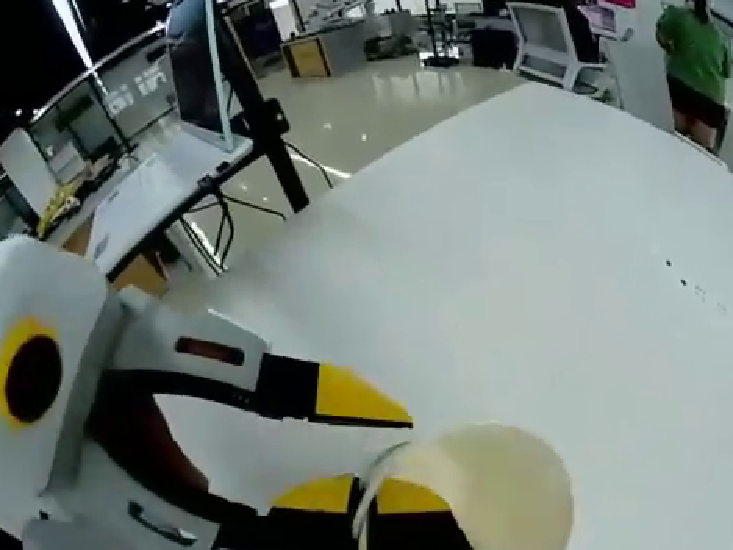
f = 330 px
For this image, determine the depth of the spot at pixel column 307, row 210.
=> approximately 19.8 inches
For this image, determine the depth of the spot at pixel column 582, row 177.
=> approximately 17.1 inches
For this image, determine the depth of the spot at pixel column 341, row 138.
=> approximately 93.3 inches
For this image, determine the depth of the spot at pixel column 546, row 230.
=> approximately 14.6 inches
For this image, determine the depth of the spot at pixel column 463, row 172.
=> approximately 19.1 inches
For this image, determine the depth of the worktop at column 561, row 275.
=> approximately 12.7 inches
